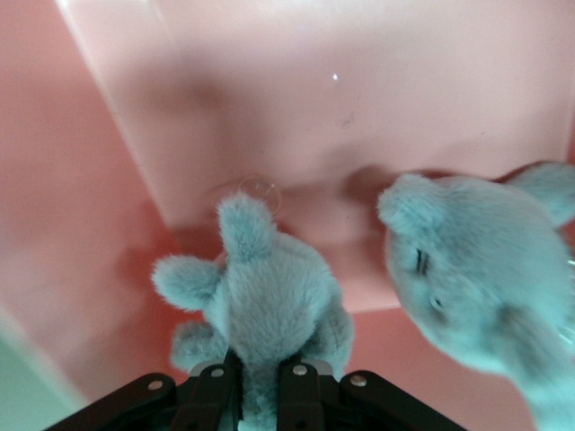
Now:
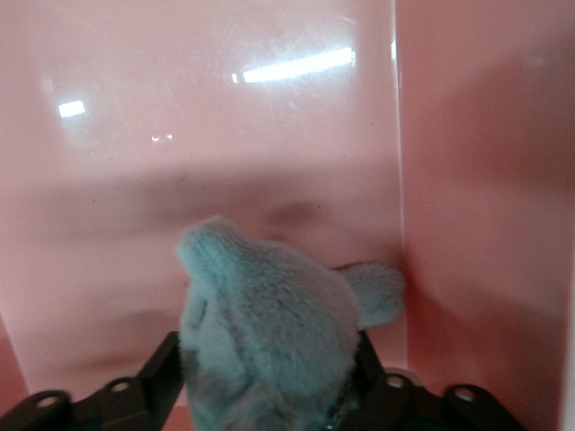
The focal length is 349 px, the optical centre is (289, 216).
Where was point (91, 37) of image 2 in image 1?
out of view
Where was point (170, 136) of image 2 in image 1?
[338, 80]
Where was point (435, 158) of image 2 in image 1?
out of view
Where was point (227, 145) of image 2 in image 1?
[397, 82]
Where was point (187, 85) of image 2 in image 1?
[358, 23]
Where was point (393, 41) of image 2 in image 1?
out of view
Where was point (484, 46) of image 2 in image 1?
out of view
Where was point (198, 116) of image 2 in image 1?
[368, 55]
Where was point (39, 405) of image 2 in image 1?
on the gripper
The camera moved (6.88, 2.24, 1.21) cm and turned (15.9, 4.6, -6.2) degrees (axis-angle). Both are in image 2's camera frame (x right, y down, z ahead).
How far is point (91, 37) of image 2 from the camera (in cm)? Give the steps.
Match in image 1: out of view, so can't triangulate
Depth ≈ 15.0 cm
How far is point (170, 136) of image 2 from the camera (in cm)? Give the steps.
Match in image 1: (338, 80)
Lens distortion: small
Corrected for the turn = (338, 80) rotated by (-15.9, -4.6, 6.2) degrees = (316, 188)
Disparity in x = 316 - 170 = 146 px
Pixels from centre = 316 - 289 = 27 px
Depth = (focal length * move right - pixels from centre * move ahead) / disparity = (349 * 6.88 - 27 * 1.21) / 146 = (2401.12 - 32.67) / 146 = 2368.45 / 146 = 16.2 cm
